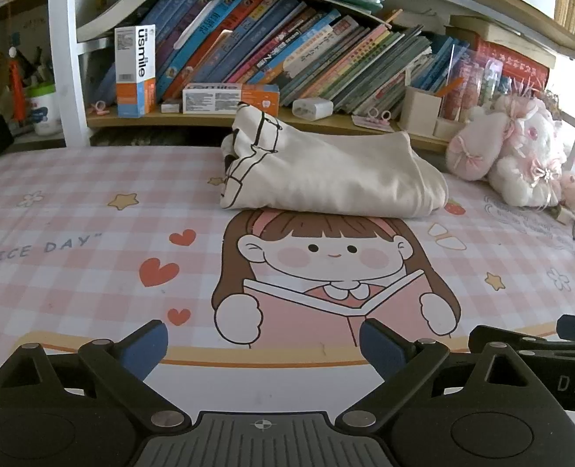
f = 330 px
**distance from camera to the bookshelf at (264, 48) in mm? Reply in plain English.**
Maybe 449 mm.

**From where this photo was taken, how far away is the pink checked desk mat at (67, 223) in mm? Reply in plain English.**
It's 285 mm away.

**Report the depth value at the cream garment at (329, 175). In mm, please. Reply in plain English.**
Estimated at 321 mm.

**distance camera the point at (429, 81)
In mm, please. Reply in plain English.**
478 mm.

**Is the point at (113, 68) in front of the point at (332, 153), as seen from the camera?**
no

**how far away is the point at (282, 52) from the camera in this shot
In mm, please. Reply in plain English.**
Approximately 454 mm.

